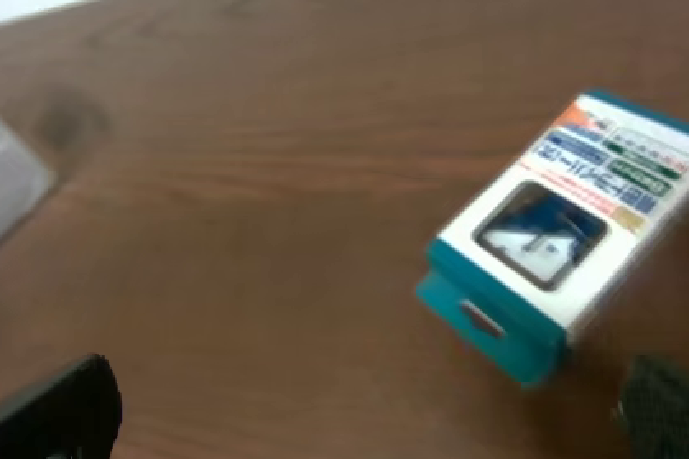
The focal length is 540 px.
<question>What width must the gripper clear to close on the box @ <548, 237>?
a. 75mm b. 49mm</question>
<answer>a. 75mm</answer>
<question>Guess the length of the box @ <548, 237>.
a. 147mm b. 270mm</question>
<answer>a. 147mm</answer>
